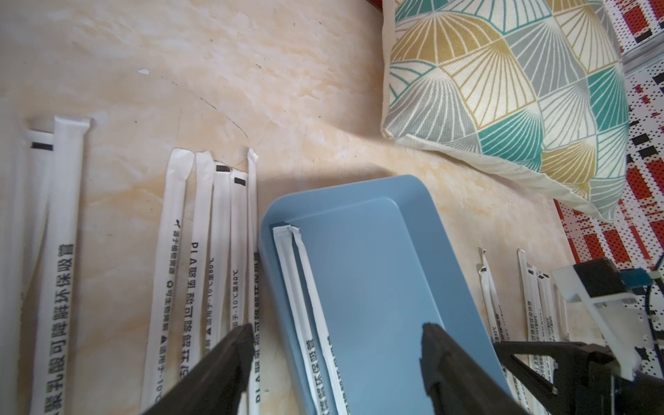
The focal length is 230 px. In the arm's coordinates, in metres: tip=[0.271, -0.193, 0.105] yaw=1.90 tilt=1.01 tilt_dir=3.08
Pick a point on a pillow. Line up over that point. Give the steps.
Pillow: pixel (503, 85)
Spot straight below the gripper: (269, 330)
Gap right in the picture ≈ 0.157 m
Gap up in the picture ≈ 0.190 m
Picture right, in the arm's axes = (cos(yaw), sin(yaw)) = (cos(1.90), sin(1.90)) = (-0.323, 0.946)
Picture up, in the arm's axes = (-sin(yaw), cos(yaw)) = (-0.946, -0.323)
Move = gap right · picture right + gap up · picture up = 0.157 · (-0.323, 0.946) + 0.190 · (-0.946, -0.323) = (-0.230, 0.087) m
Target = tip + move = (0.271, -0.193) + (-0.230, 0.087) = (0.041, -0.106) m
Length of the move = √((-0.230)² + 0.087²) = 0.246 m
Lined up before the move (within 0.02 m)? 0.246 ≥ 0.02, so no
